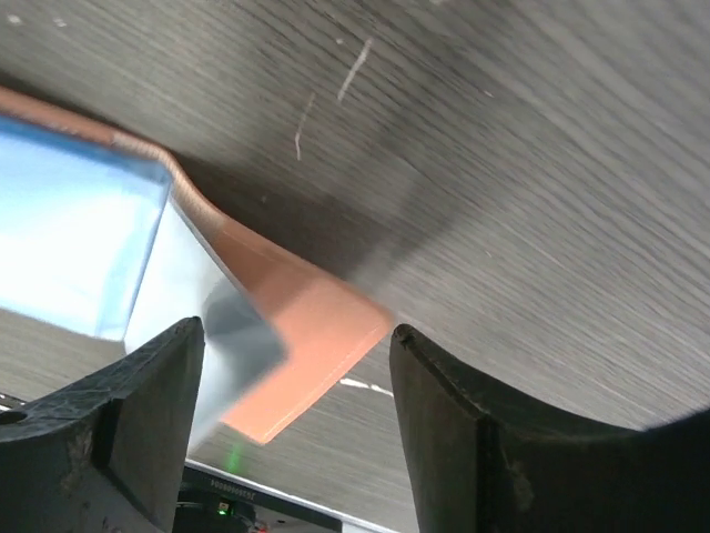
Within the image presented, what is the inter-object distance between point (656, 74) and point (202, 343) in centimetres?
13.8

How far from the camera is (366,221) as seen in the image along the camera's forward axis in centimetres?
15.4

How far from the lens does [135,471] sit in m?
0.086

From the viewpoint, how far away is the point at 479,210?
149mm

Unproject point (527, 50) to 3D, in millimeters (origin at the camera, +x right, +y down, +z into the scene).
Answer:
(40, -50, 116)

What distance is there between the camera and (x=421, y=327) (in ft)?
0.627

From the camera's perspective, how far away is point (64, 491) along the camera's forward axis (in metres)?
0.060

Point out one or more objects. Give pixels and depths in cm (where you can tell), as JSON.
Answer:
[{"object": "blue pocket", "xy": [40, 233], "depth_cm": 14.4}, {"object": "silver card", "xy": [206, 322]}]

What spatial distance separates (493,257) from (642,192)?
0.145 ft

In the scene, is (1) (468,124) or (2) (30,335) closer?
(1) (468,124)

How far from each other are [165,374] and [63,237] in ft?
0.240

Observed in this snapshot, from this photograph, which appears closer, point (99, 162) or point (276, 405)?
point (99, 162)

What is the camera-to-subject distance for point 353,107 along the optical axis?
126mm

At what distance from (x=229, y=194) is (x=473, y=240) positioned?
0.079m

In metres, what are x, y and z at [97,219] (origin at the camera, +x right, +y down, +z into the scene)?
(-0.080, -0.015, 0.141)

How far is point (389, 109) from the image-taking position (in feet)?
0.415

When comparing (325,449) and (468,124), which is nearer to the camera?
(468,124)

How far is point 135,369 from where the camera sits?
9.6 cm
